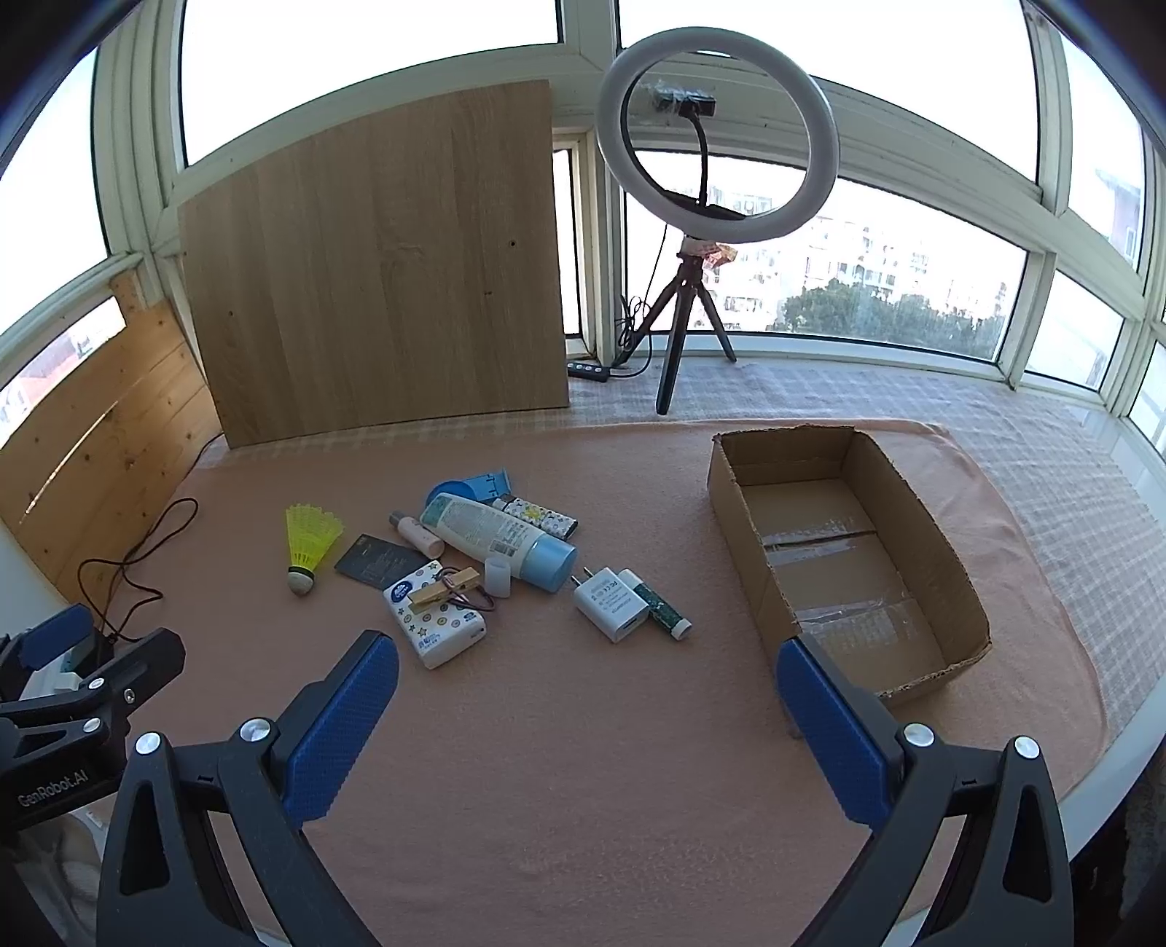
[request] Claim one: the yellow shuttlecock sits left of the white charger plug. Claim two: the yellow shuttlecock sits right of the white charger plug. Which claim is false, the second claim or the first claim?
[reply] the second claim
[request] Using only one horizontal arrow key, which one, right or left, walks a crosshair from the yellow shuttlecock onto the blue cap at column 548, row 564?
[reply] right
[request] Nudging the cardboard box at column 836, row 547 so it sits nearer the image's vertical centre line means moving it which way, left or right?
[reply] left
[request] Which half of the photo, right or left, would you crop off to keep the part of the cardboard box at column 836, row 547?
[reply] left
